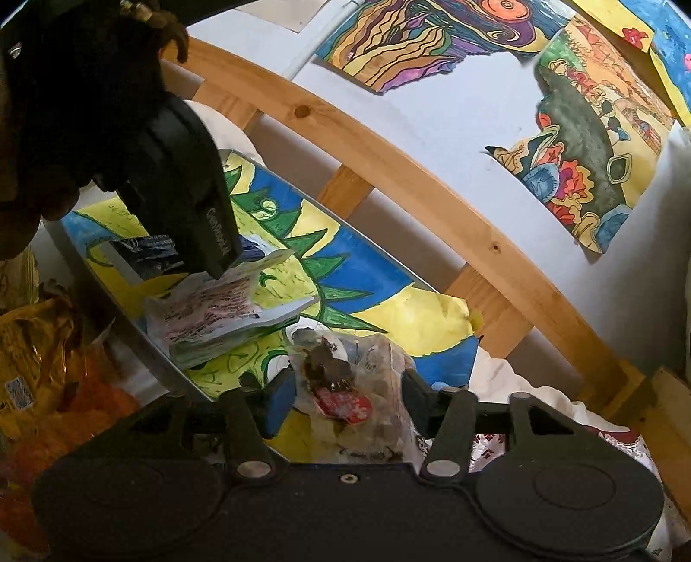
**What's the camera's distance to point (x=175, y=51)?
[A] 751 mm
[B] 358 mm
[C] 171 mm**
[B]

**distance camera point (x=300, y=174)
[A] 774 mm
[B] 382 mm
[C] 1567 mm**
[B]

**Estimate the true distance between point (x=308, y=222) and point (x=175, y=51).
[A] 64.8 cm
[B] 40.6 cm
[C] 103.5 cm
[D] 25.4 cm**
[B]

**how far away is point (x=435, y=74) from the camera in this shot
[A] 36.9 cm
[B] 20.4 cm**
[A]

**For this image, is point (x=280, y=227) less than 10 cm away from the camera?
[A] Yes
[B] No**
[B]

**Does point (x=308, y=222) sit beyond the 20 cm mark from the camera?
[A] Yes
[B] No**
[A]

